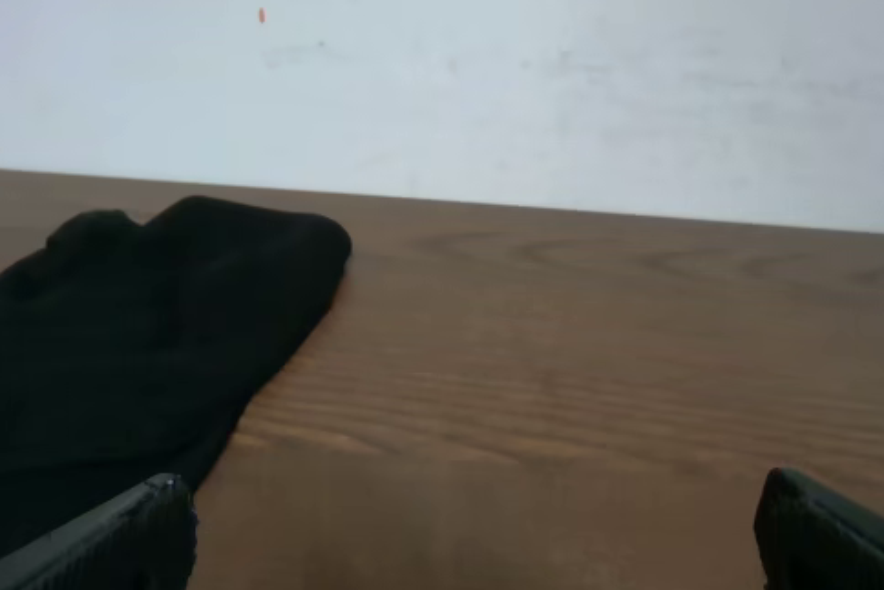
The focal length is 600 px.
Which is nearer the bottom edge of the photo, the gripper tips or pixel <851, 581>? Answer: Pixel <851, 581> is closer to the bottom edge than the gripper tips.
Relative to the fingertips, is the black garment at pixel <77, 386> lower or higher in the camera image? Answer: The black garment at pixel <77, 386> is higher in the camera image.
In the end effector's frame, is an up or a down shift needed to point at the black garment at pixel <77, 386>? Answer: Move the gripper down.
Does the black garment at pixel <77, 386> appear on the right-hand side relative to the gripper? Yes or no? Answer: no
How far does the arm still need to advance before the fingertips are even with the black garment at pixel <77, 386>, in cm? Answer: I'd say 17.6 cm.
